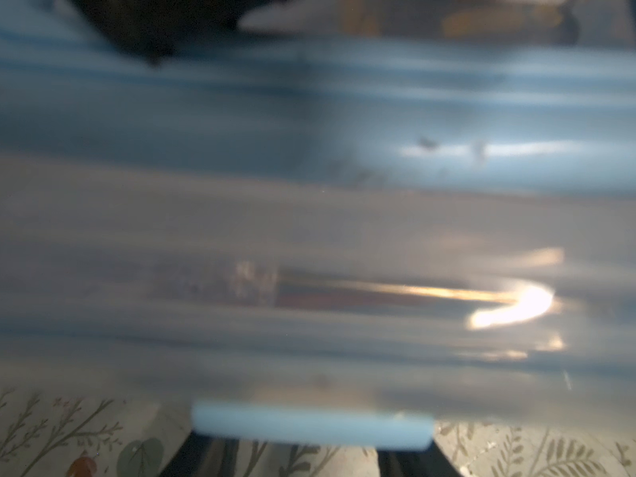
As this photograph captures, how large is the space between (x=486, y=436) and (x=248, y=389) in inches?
5.49

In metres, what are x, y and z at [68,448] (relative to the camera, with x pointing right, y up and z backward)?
(-0.112, -0.088, -0.115)

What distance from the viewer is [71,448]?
0.12 meters

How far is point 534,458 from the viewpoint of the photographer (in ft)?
0.42

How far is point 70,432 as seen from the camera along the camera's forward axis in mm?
117

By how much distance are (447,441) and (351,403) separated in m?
0.12

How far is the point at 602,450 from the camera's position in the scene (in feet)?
0.43

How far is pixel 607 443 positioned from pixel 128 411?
22.6cm

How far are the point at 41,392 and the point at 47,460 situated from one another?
0.03m

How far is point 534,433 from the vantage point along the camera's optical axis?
0.13 meters

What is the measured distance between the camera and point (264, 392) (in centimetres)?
4.4

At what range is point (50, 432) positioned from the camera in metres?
0.12

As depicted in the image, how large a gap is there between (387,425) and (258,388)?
0.03m

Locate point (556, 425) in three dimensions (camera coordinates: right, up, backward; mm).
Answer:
(114, -84, -134)

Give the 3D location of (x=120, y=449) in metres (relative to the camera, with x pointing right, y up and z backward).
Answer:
(-0.089, -0.089, -0.116)

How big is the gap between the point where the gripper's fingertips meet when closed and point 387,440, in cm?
4.2

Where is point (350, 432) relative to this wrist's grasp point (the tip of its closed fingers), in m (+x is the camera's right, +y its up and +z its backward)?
(0.012, 0.013, 0.037)

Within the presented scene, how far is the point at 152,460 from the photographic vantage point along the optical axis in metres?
0.12

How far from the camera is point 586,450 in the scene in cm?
13.1
